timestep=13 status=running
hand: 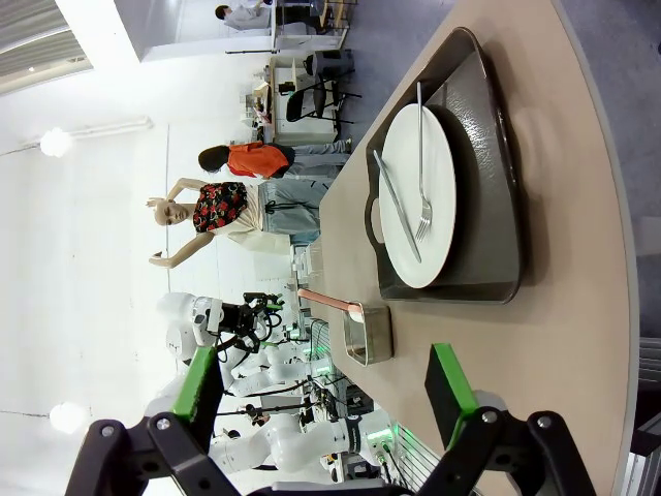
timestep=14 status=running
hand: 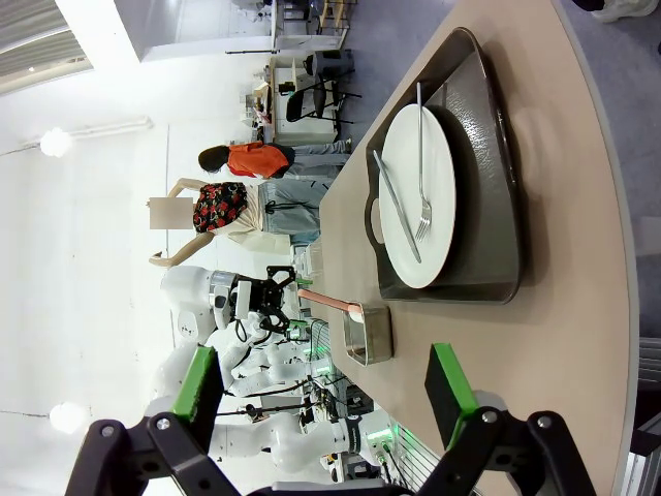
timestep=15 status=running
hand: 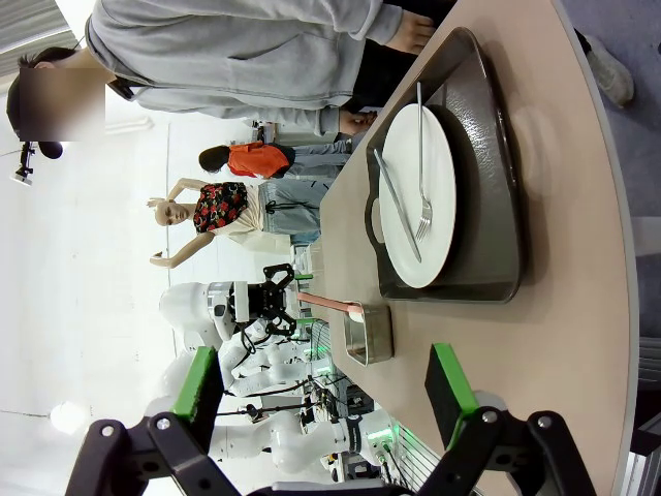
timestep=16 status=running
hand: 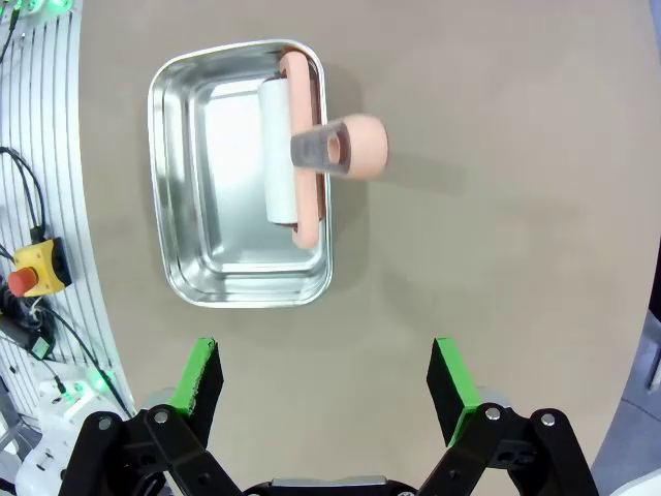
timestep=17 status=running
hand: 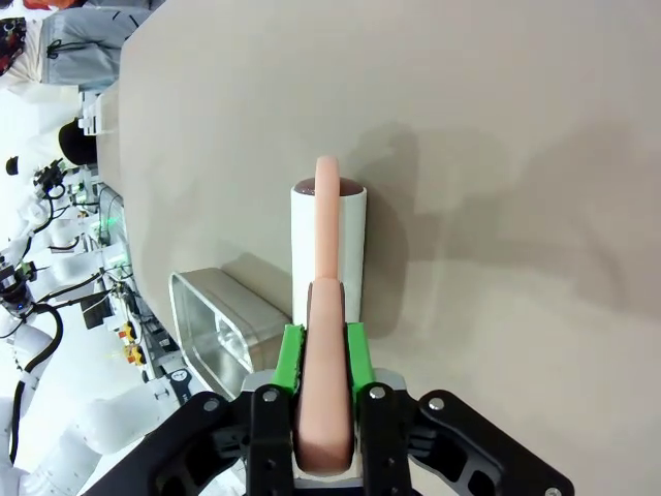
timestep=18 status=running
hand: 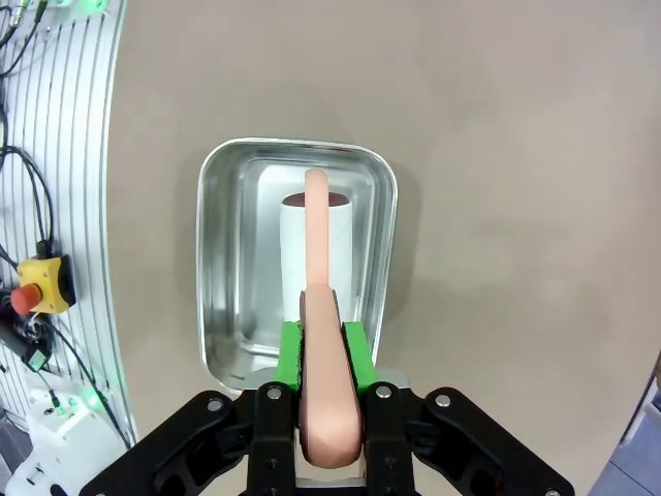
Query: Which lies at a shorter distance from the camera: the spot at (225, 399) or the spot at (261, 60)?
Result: spot at (225, 399)
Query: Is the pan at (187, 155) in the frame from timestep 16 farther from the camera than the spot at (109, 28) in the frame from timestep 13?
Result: no
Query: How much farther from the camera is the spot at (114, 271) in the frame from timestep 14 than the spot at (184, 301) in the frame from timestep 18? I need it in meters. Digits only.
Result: 3.61
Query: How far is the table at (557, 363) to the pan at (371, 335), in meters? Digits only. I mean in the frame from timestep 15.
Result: 0.42
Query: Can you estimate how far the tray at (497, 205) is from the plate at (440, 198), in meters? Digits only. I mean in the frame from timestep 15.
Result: 0.10
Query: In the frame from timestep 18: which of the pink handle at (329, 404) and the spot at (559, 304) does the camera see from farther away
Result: spot at (559, 304)
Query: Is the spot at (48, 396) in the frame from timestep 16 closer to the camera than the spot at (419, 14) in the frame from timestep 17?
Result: no
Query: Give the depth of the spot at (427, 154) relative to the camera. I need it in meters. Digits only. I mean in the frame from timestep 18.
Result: 0.27
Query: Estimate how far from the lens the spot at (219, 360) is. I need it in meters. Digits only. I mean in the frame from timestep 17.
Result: 0.43
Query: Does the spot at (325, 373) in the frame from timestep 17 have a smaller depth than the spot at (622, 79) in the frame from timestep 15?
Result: yes
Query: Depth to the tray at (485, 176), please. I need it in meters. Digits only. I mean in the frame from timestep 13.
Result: 0.38
